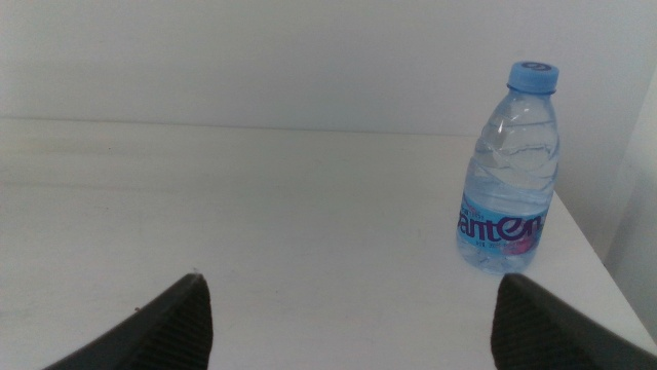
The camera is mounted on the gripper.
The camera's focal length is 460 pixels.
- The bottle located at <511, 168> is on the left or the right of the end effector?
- Right.
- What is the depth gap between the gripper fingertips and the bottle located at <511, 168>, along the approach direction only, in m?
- 0.230 m.
